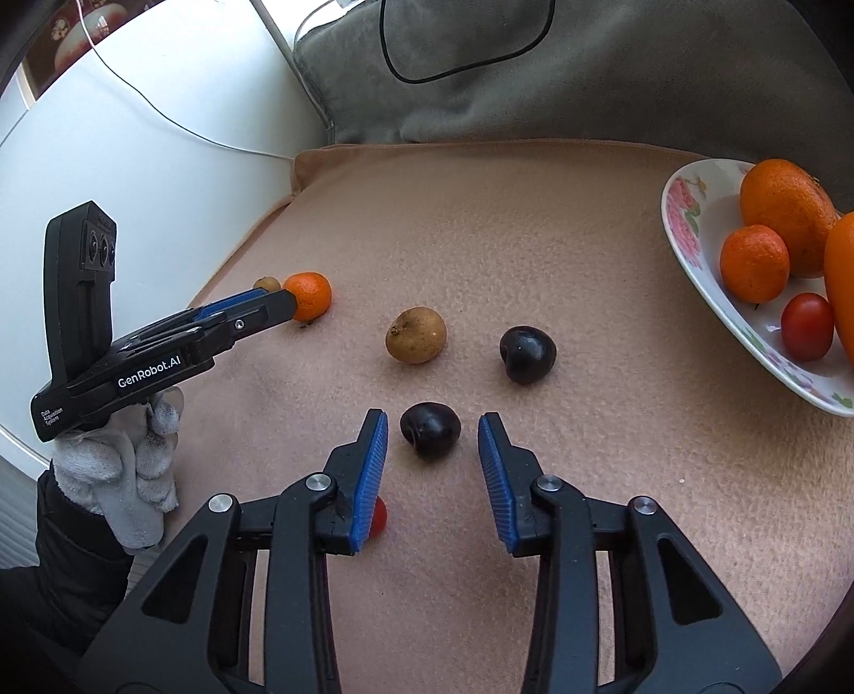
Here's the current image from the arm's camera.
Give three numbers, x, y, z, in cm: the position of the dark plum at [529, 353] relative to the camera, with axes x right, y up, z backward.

4.1, -0.6, -12.9

